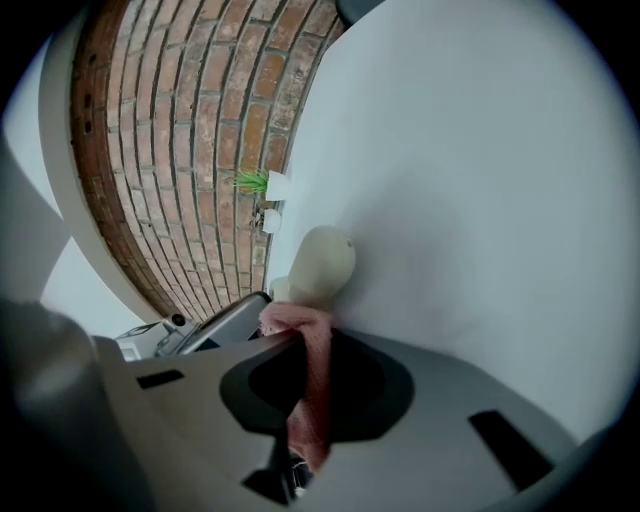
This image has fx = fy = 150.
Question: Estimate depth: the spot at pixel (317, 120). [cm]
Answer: 18.1 cm from the camera.

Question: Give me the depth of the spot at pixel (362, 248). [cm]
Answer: Somewhere near 9.2 cm.

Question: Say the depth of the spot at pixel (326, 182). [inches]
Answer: Depth: 5.7 in.

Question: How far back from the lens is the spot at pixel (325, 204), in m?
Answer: It's about 0.144 m away.

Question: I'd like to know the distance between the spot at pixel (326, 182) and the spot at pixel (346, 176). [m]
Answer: About 0.038 m apart.

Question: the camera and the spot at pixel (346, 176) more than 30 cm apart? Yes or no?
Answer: no

